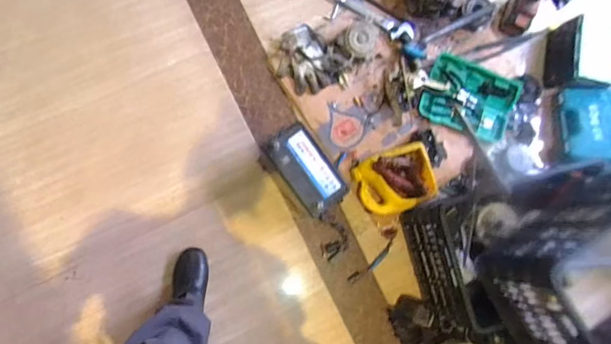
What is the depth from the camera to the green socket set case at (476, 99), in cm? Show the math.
Opposite edges: (427, 72), (515, 107)
Real size across the line of sight ≈ 28.4 cm
Apparent size = √((515 - 427)² + (107 - 72)²) = 95 px
Focal length ≈ 430 px
Distance = focal length · real size / apparent size = 430 · 28.4 / 95 = 128.5 cm
